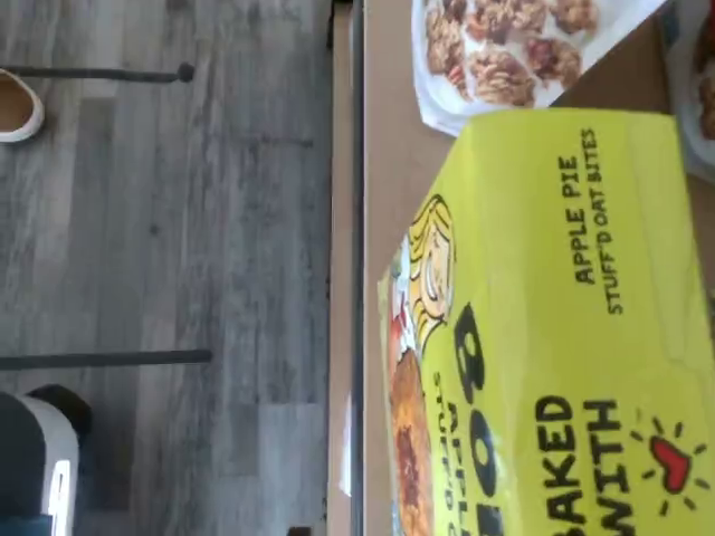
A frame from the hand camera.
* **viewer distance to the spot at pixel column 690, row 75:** 30 cm.
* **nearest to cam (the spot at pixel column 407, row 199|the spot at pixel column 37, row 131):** The spot at pixel column 407, row 199.
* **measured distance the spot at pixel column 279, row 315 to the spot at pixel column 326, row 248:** 13 cm.
